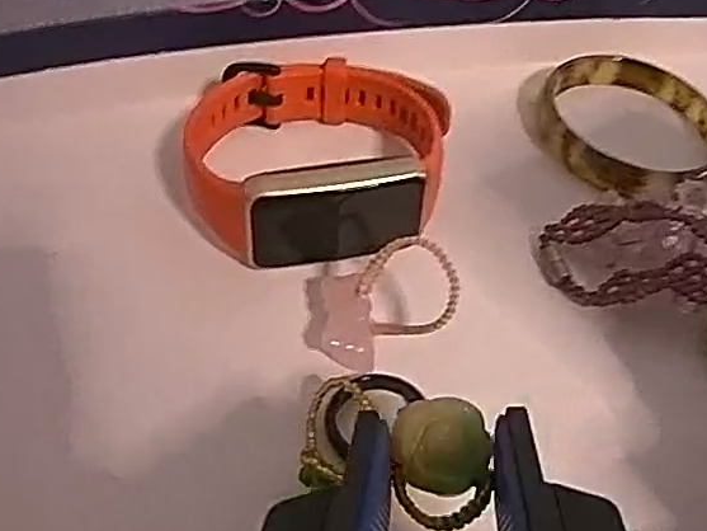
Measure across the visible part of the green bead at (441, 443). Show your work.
True size ≈ 1.6 cm
Opposite edges: (441, 398), (441, 494)
Size in pixels = 494 − 398 = 96 px
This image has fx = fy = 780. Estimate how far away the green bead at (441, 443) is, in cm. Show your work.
Depth = focal length × true size ÷ size in pixels = 780 × 1.6 ÷ 96 = 13.0 cm
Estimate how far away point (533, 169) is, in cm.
22.0
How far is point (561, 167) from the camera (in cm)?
22.2
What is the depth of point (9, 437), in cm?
14.2
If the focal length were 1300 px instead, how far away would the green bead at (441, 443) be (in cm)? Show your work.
Depth = focal length × true size ÷ size in pixels = 1300 × 1.6 ÷ 96 = 21.7 cm
